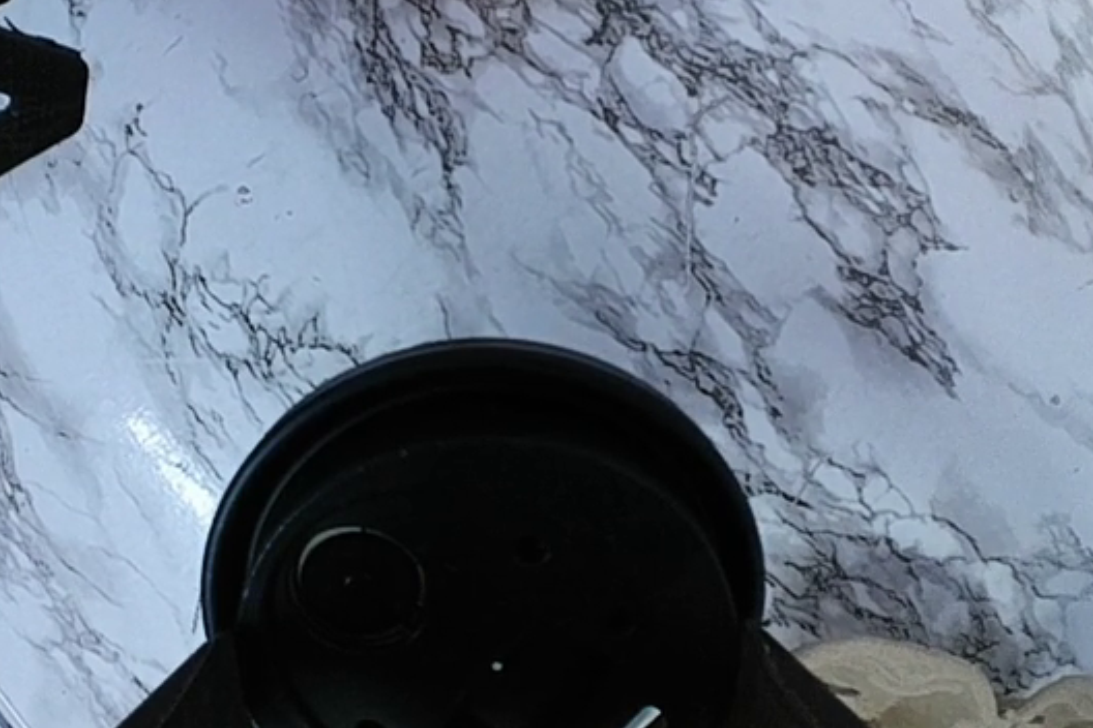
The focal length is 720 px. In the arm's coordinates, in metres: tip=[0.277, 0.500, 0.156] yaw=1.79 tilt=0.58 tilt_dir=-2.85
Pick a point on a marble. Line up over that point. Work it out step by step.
Marble: at (795, 145)
Where the gripper would land: (486, 678)
Offset right in the picture ≈ 0.111 m
Offset up in the picture ≈ 0.131 m
Picture right, in the arm's axes = (cos(yaw), sin(yaw)) = (cos(1.79), sin(1.79)) = (-0.217, 0.976)
Picture up, in the arm's axes = (-sin(yaw), cos(yaw)) = (-0.976, -0.217)
Move = offset right × picture right + offset up × picture up = 0.111 × (-0.217, 0.976) + 0.131 × (-0.976, -0.217) = (-0.152, 0.080) m
Goal = tip + move = (0.277, 0.500) + (-0.152, 0.080) = (0.125, 0.580) m
Distance to move = √((-0.152)² + 0.080²) = 0.172 m
Lined up before the move (within 0.02 m)? 0.172 ≥ 0.02, so no
